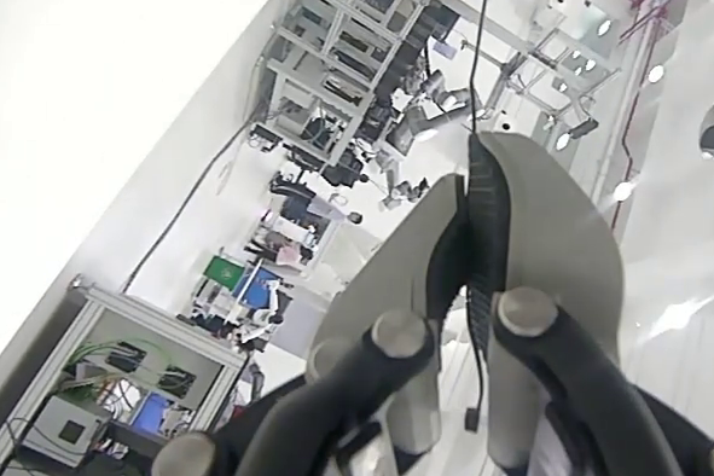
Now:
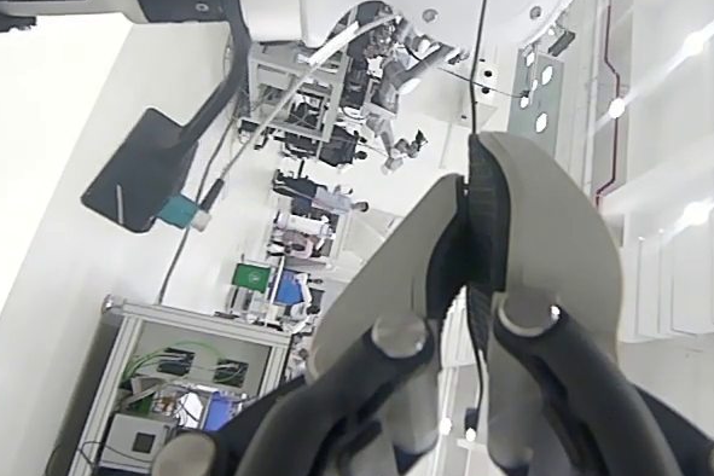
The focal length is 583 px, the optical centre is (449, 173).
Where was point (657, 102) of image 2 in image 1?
[663, 195]
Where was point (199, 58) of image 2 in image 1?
[232, 55]
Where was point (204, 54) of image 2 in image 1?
[237, 54]
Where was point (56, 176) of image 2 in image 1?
[55, 272]
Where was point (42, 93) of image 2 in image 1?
[60, 208]
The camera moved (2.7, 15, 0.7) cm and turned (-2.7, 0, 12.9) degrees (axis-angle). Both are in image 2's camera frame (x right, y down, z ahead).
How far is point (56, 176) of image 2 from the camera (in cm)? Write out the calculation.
Same point in image 1: (55, 272)
Lens distortion: too large to triangulate
Depth ≈ 54.1 cm
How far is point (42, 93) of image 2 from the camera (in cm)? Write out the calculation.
Same point in image 1: (60, 208)
Lens distortion: too large to triangulate
Depth ≈ 47.7 cm
